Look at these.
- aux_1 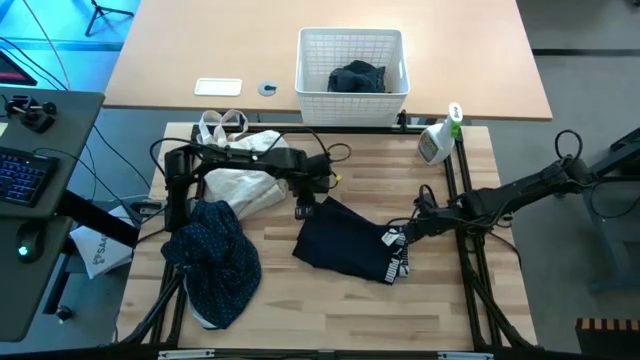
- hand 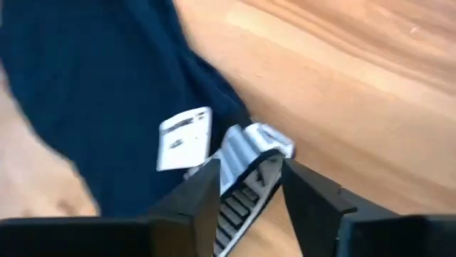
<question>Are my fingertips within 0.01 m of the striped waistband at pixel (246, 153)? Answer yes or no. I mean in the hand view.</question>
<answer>no</answer>
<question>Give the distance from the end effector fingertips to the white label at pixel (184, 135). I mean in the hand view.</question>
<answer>approximately 0.095 m</answer>
